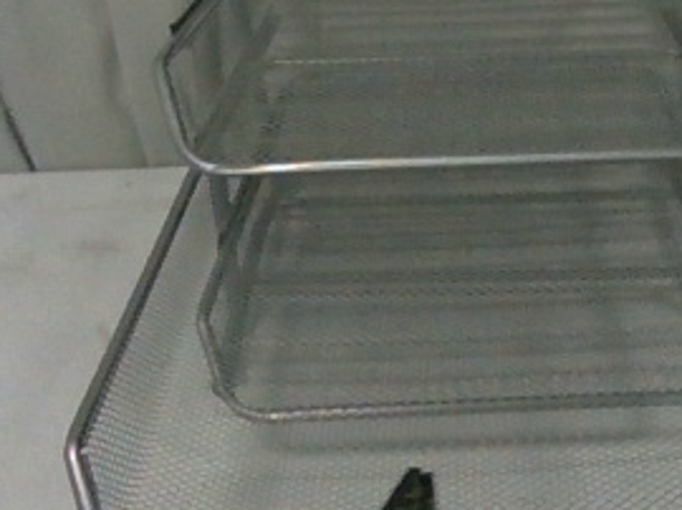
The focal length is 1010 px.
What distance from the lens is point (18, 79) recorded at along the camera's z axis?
0.741 metres

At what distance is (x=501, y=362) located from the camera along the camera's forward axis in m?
0.539

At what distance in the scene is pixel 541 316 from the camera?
22.40 inches

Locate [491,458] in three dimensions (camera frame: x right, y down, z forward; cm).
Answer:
(7.3, 9.8, 48.1)

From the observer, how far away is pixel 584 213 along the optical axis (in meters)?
0.661

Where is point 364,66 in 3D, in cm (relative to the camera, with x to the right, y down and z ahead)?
(1.8, -13.3, 71.7)

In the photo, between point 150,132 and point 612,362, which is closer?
point 612,362

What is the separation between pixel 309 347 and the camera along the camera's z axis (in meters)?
0.566

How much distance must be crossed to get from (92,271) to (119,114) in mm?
146

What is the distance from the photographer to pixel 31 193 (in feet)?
2.526

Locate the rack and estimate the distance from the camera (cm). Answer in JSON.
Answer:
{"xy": [478, 271], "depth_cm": 61.4}

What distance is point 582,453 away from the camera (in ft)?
1.563

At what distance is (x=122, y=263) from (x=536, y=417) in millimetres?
301

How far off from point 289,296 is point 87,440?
0.932ft

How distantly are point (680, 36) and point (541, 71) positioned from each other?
0.110 m

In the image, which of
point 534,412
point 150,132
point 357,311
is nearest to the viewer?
point 534,412

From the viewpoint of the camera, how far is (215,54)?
51.5 centimetres
